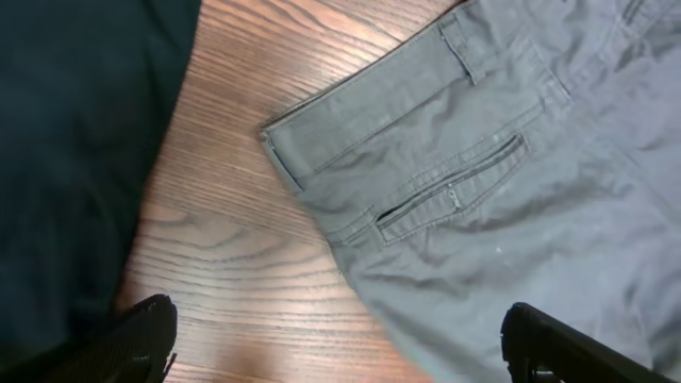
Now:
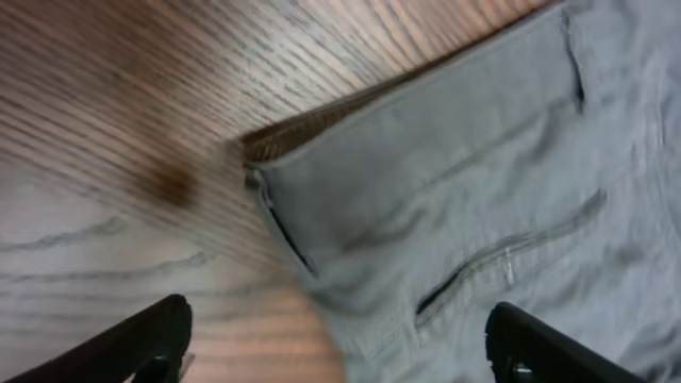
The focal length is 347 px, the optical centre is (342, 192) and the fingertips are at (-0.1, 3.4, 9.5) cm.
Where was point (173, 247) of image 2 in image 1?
[269, 239]
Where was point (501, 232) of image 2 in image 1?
[440, 171]
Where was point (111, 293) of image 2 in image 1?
[248, 265]
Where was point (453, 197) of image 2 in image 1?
[389, 146]
